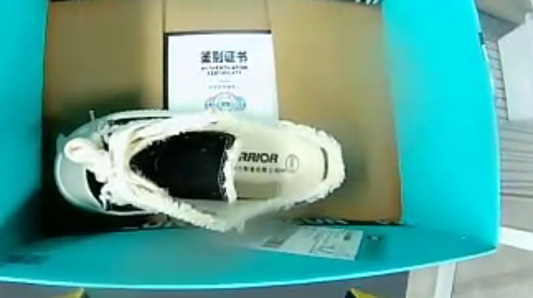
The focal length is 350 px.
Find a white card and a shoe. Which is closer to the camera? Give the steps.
White card: at (215, 71), depth: about 34.5 cm
Shoe: at (215, 172), depth: about 26.9 cm
Depths: 26.9 < 34.5
Answer: shoe
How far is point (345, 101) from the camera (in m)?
0.35
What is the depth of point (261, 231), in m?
0.30
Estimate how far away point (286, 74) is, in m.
0.35
